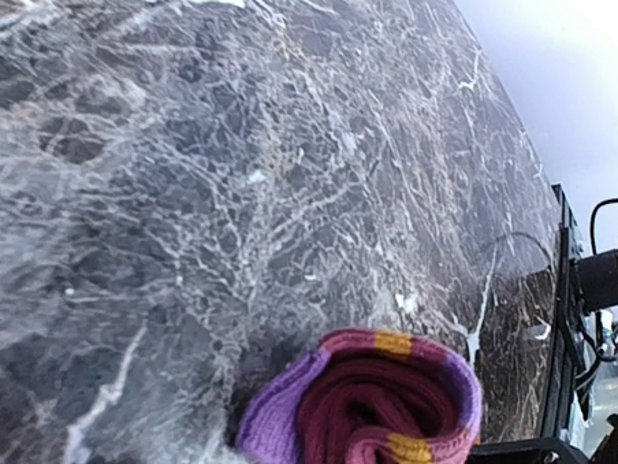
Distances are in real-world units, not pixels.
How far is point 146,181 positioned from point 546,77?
2.042 feet

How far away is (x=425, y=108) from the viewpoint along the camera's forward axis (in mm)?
306

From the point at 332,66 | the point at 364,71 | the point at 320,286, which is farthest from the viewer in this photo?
the point at 364,71

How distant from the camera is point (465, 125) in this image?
364 mm

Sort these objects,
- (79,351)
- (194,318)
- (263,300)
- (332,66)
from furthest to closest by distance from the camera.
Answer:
(332,66) → (263,300) → (194,318) → (79,351)

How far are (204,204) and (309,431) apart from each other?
0.247ft

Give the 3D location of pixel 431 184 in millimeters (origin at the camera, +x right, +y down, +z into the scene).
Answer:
(72, -29, 272)

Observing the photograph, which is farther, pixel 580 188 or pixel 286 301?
pixel 580 188

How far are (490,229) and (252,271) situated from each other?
9.28 inches

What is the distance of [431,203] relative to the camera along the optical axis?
264mm

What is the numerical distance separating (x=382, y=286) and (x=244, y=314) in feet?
0.257

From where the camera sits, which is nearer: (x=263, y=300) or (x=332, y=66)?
(x=263, y=300)

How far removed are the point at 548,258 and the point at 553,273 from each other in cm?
1.6

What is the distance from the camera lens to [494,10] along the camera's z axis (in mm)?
559

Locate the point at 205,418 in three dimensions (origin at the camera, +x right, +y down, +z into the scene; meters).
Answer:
(-0.028, 0.051, 0.119)

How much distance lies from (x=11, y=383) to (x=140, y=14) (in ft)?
0.417

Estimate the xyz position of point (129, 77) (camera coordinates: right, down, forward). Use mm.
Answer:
(-56, -50, 136)

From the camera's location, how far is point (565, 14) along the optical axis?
520mm

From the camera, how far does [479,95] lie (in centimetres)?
43.4

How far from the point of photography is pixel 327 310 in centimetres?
16.9

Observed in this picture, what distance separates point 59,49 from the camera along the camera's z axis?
0.392 ft

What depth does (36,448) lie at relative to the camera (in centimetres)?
8.4

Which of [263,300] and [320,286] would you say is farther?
[320,286]
